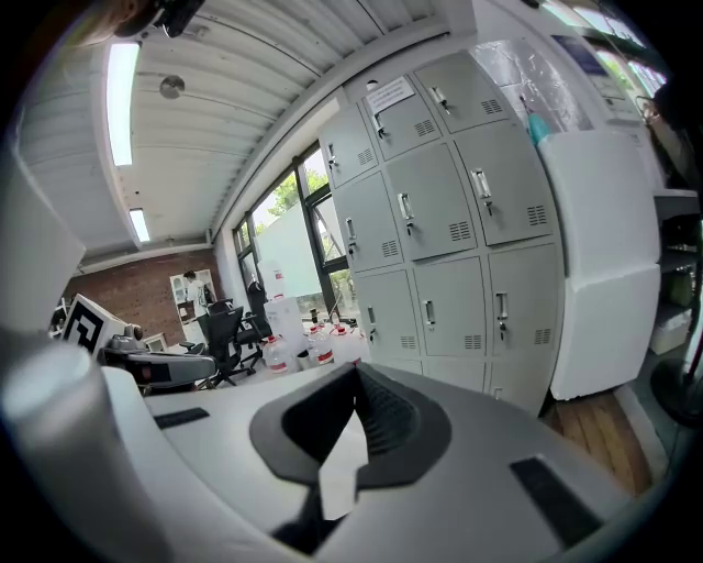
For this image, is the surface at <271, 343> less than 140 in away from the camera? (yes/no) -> yes
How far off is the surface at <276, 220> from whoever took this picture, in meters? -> 2.394
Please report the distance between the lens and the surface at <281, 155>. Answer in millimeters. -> 1698
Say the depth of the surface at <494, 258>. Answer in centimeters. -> 48.5
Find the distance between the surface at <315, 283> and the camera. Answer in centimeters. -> 215.6
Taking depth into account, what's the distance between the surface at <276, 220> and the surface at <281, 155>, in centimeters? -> 98.8
